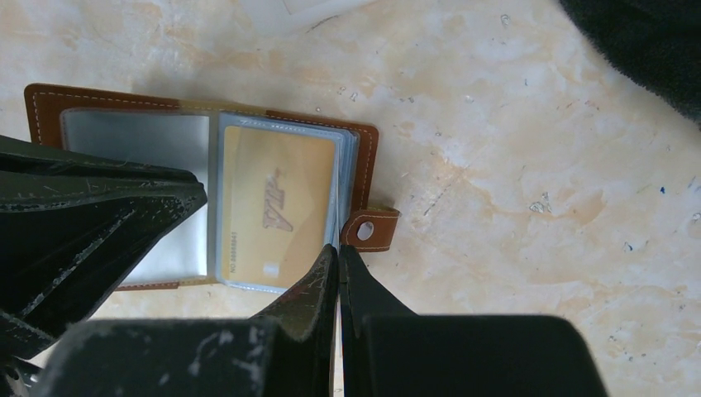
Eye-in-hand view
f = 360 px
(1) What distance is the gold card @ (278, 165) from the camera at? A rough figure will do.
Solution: About 176 mm.
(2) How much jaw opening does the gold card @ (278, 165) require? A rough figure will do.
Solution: It measures about 55 mm.
